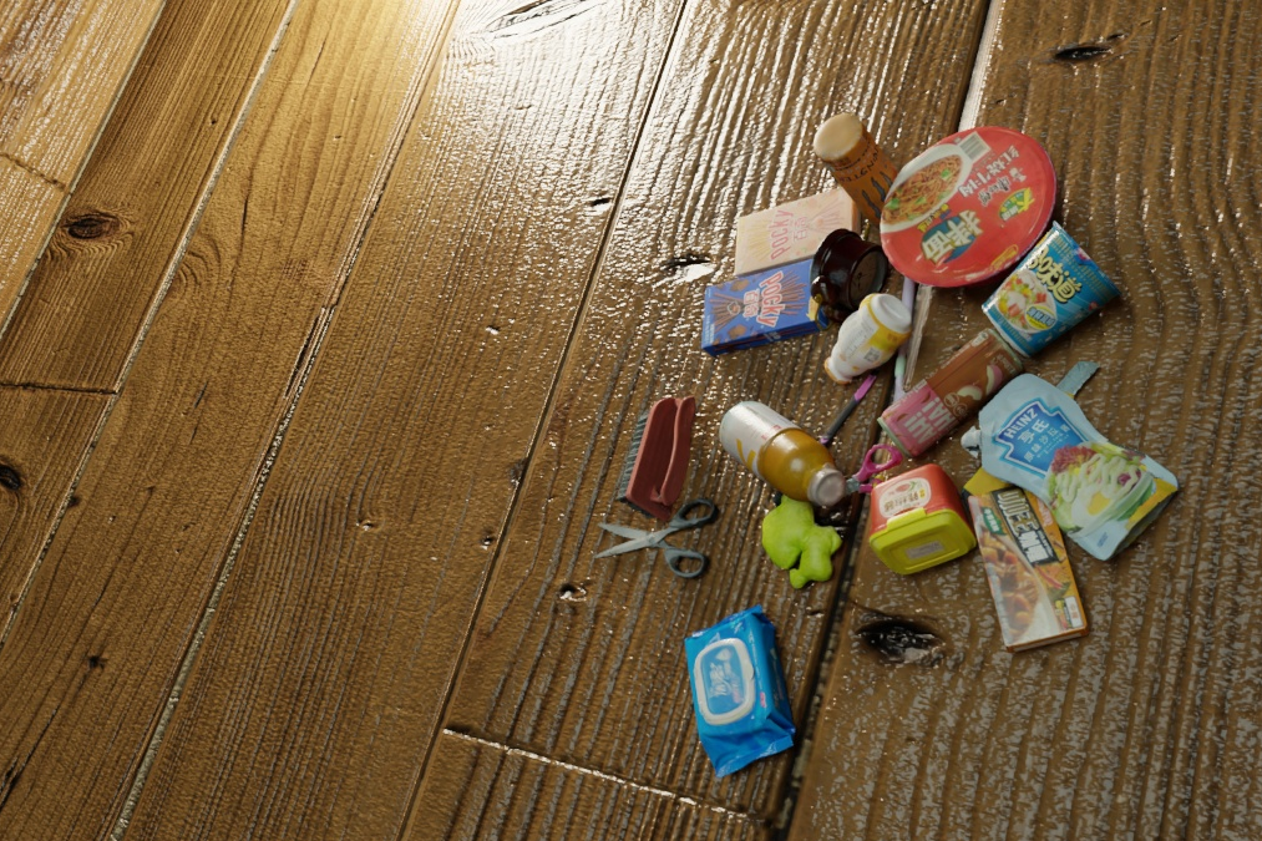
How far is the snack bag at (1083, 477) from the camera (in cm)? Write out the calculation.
Edge pixels: (990, 399), (1144, 528)
Physical size ≈ 18.6 cm
Size in the image = √((1144 - 990)² + (528 - 399)²) = 201 px
Focal length ≈ 1140 px
Distance from the camera = focal length · physical size / size in the image = 1140 · 18.6 / 201 = 105.5 cm
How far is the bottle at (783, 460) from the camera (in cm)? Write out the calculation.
Edge pixels: (725, 413), (844, 497)
Physical size ≈ 15.1 cm
Size in the image = √((844 - 725)² + (497 - 413)²) = 146 px
Distance from the camera = focal length · physical size / size in the image = 1140 · 15.1 / 146 = 117.9 cm
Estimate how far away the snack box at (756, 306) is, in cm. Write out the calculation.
Edge pixels: (701, 346), (825, 316)
Physical size ≈ 14.9 cm
Size in the image = √((825 - 701)² + (346 - 316)²) = 128 px
Distance from the camera = focal length · physical size / size in the image = 1140 · 14.9 / 128 = 132.7 cm
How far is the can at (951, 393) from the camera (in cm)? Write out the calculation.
Edge pixels: (892, 442), (1008, 345)
Physical size ≈ 15.2 cm
Size in the image = √((1008 - 892)² + (442 - 345)²) = 151 px
Distance from the camera = focal length · physical size / size in the image = 1140 · 15.2 / 151 = 114.8 cm
